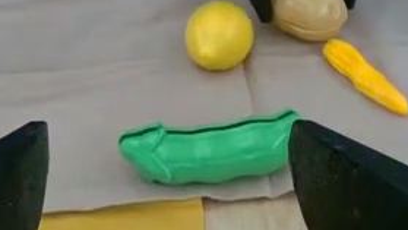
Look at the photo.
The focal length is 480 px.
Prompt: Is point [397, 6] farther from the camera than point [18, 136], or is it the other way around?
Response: point [397, 6]

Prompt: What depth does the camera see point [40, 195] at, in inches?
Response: 3.9 inches

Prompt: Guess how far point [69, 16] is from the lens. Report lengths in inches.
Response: 14.8 inches

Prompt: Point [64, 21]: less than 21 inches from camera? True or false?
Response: true

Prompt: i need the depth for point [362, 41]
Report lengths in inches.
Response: 13.1 inches

